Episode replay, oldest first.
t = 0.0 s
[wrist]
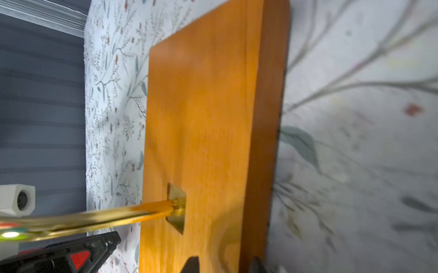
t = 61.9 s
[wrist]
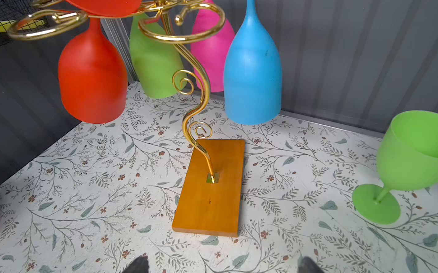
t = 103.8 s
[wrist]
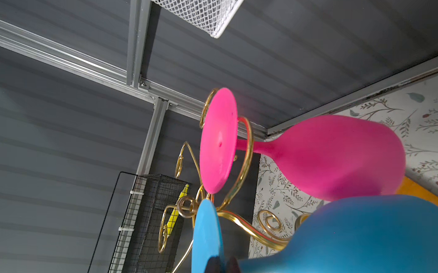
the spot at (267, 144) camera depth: 0.175 m
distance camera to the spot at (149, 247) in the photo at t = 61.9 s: 0.371 m
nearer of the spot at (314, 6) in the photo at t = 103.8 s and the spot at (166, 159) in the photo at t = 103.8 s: the spot at (314, 6) in the photo at t = 103.8 s
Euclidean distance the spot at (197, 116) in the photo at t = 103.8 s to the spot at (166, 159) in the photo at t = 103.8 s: 0.167 m
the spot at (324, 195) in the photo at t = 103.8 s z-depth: 0.165 m
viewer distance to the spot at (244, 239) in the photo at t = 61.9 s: 0.356 m
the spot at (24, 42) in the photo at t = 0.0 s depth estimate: 0.588 m
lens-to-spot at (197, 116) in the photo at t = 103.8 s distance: 0.698 m
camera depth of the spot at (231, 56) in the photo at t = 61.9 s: 0.258 m
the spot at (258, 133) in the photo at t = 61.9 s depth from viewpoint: 0.534 m
